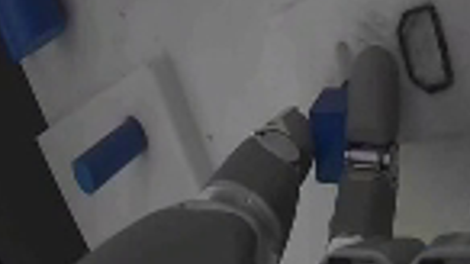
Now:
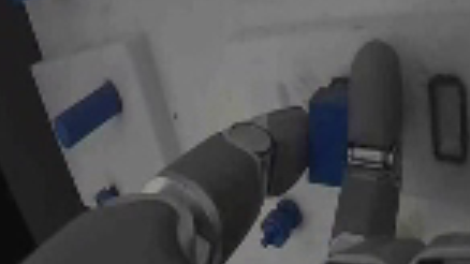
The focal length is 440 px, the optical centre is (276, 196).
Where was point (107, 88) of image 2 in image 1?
[128, 124]
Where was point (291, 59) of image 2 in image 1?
[351, 9]
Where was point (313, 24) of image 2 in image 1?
out of view
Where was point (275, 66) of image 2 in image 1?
[331, 24]
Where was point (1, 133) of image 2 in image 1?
[8, 236]
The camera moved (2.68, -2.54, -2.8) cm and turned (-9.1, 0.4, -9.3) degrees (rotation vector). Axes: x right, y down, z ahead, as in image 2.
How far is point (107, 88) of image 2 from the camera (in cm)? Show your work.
Same point in image 1: (128, 124)
Lens distortion: too large to triangulate
Depth by eye ≈ 22.9 cm
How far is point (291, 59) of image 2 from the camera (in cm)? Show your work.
Same point in image 1: (351, 9)
Lens distortion: too large to triangulate
Depth by eye ≈ 15.4 cm
